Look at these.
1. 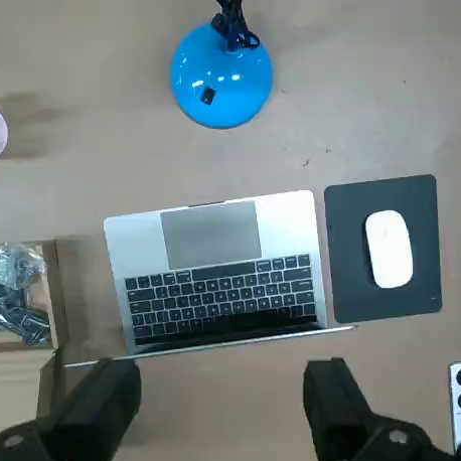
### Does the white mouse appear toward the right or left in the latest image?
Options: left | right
right

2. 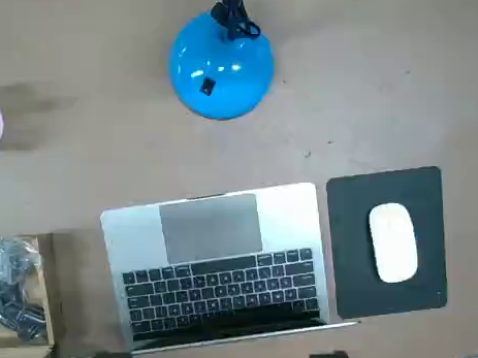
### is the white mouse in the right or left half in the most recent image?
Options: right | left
right

